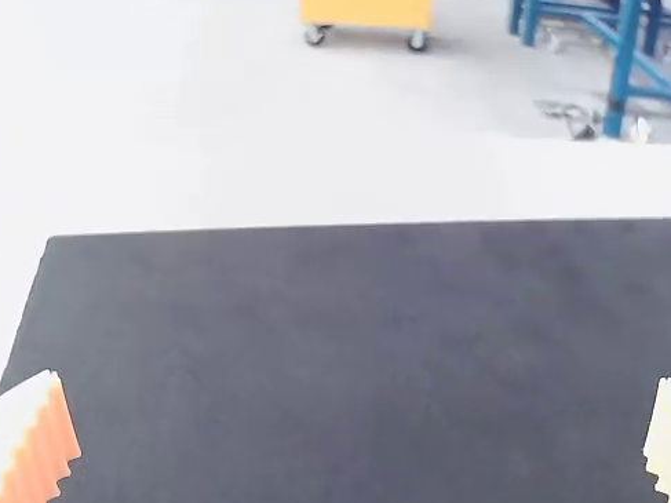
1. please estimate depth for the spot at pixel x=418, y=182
0.916 metres.
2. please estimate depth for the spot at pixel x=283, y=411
0.571 metres.
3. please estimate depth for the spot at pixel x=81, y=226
0.805 metres.
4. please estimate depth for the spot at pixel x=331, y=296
0.701 metres.
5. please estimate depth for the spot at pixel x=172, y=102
3.221 metres.
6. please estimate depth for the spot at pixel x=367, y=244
0.782 metres.
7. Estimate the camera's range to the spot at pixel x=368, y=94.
3.396 metres.
